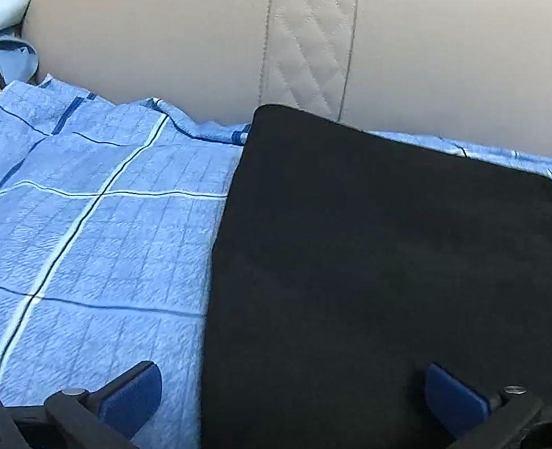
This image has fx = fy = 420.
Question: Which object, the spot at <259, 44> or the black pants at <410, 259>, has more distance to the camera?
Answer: spot at <259, 44>

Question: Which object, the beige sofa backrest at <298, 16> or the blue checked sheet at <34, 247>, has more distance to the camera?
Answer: beige sofa backrest

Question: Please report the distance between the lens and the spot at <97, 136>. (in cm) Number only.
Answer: 37.3

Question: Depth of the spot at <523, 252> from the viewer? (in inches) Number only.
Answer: 7.6

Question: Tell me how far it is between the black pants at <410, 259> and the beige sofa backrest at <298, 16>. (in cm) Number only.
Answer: 29.6

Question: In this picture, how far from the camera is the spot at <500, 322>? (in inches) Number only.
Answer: 6.2

